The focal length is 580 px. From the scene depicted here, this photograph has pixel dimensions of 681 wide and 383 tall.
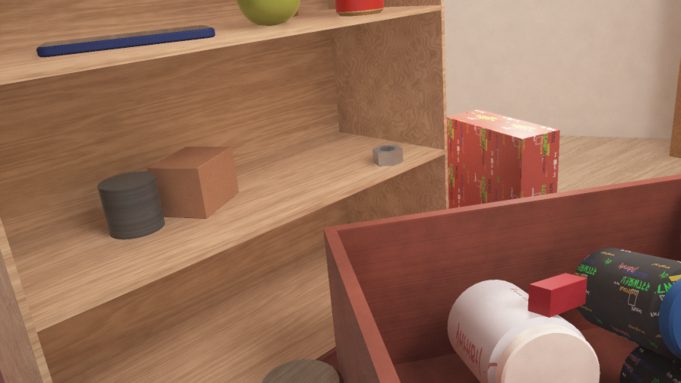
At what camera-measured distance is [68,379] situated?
0.644m

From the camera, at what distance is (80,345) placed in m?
0.646

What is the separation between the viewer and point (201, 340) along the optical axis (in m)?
0.694

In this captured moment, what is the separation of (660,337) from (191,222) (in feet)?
1.395

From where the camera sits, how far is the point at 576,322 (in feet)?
2.122

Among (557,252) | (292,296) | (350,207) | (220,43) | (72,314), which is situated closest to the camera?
(72,314)

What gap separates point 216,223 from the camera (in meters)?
0.572

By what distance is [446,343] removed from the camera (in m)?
0.626

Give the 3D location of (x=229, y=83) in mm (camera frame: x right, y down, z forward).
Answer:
(-138, -134, 716)

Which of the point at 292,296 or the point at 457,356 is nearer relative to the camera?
the point at 457,356

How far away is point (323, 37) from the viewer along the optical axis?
80.9cm

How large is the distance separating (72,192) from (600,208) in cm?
55.4

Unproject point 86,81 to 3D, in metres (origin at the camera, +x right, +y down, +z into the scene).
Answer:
(-0.262, -0.113, 0.596)

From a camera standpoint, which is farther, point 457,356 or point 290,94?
point 290,94

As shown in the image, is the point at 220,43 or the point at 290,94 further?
the point at 290,94

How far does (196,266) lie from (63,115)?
0.810 ft

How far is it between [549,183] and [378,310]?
0.988 feet

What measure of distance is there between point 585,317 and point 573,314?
3.74 inches

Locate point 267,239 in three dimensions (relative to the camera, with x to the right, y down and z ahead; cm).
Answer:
(-10.3, 6.8, 80.8)

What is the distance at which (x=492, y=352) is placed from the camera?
1.513 feet

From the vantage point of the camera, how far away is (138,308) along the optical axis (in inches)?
27.10

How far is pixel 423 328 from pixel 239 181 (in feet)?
0.892

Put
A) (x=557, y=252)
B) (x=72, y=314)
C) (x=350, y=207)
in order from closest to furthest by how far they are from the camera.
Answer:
(x=72, y=314) → (x=557, y=252) → (x=350, y=207)
